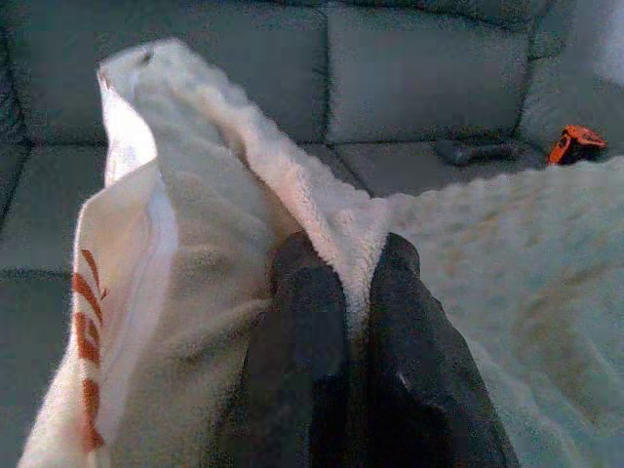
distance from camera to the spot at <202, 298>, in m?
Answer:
0.083
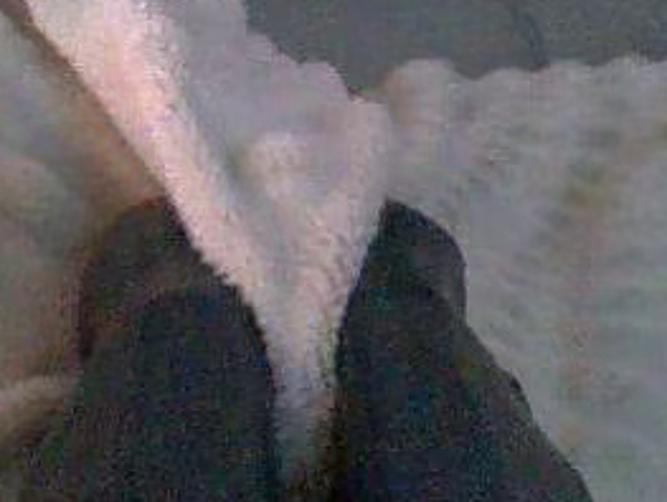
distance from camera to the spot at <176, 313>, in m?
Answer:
0.069
